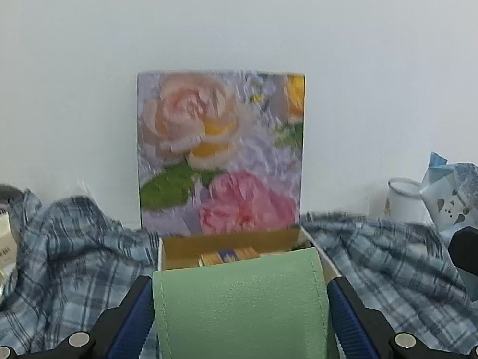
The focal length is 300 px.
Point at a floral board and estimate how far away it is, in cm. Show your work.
Location: (219, 137)
Edges: (138, 153), (301, 152)
Apparent size = √((301 - 138)² + (153 - 152)²) = 163 px
True size ≈ 28.9 cm
Distance = focal length × true size / apparent size = 300 × 28.9 / 163 = 53.2 cm
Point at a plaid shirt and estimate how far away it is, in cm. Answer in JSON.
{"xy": [78, 265], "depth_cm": 39.8}
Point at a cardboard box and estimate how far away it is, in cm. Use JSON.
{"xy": [179, 252], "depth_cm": 45.3}
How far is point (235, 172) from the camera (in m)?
0.512
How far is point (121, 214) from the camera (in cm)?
55.2
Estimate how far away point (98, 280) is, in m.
0.374
